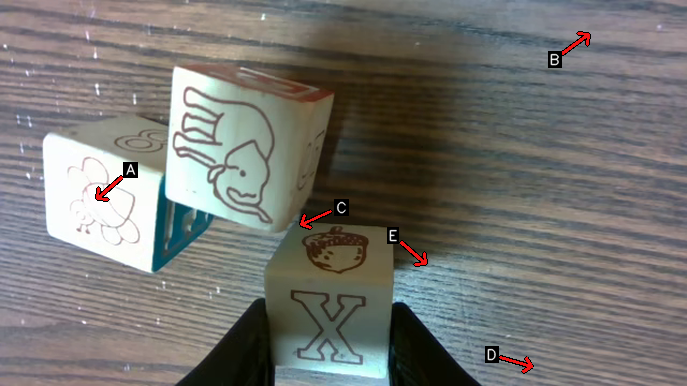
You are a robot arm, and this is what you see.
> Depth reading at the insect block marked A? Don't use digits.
eight centimetres
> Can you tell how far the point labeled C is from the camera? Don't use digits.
eleven centimetres
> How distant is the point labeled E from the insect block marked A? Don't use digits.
nine centimetres
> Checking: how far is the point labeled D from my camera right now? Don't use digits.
eleven centimetres
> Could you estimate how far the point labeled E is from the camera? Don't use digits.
eleven centimetres
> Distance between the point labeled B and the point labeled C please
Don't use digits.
nine centimetres
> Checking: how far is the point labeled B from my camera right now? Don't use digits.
eight centimetres
